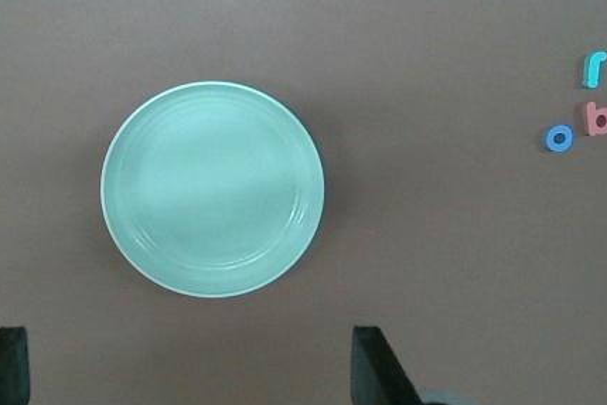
jaw tips to the green plate at (211,191) forward along the gripper's axis	13.5 inches
